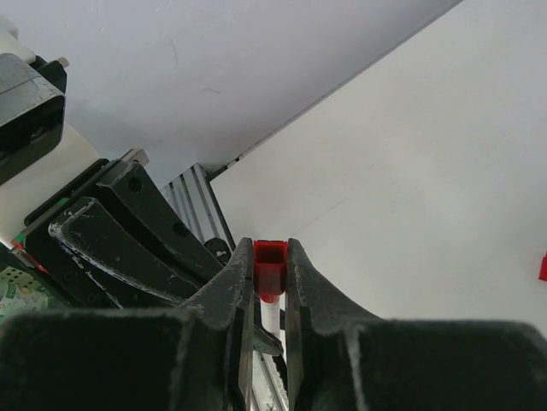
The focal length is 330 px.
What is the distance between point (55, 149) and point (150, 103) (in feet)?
1.606

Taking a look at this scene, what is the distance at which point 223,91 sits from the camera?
0.639 m

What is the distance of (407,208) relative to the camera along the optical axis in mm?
467

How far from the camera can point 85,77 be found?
0.533 metres

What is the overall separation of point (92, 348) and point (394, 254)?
450 mm

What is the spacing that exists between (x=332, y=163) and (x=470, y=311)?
296mm

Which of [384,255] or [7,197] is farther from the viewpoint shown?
[384,255]

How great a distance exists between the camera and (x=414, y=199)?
1.539 ft

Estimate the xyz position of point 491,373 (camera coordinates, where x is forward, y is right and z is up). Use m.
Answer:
(0.031, 0.020, -0.016)

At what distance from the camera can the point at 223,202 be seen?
0.633 metres

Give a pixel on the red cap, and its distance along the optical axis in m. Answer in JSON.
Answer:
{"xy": [271, 270], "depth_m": 0.123}

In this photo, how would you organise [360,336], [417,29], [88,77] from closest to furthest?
1. [360,336]
2. [88,77]
3. [417,29]

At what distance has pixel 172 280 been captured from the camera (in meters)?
0.163

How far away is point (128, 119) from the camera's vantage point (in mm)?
607

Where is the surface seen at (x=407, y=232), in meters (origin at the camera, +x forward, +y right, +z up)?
(0.450, 0.177, -0.037)

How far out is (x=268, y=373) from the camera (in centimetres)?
43.8

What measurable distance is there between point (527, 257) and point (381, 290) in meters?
0.167

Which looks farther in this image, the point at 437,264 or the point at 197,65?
the point at 197,65
